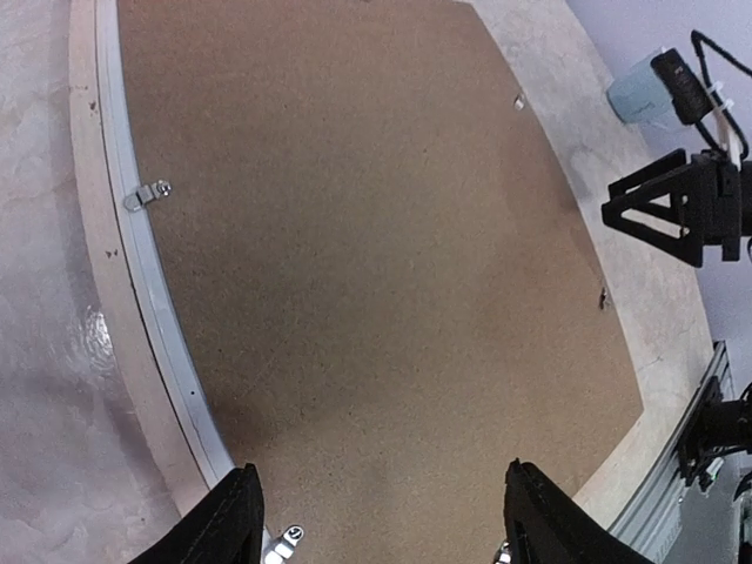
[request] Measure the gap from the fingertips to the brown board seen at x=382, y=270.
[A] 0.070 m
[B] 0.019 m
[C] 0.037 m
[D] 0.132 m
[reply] [D] 0.132 m
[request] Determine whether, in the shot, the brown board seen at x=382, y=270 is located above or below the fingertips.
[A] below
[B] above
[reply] [B] above
